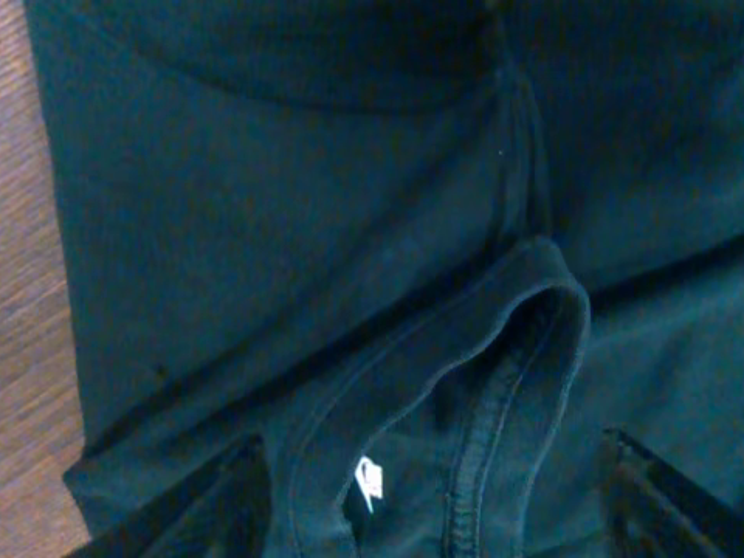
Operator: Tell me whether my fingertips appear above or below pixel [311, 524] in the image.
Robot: Above
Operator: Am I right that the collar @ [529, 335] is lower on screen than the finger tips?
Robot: No
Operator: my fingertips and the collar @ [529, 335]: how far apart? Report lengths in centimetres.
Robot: Approx. 5.6 cm
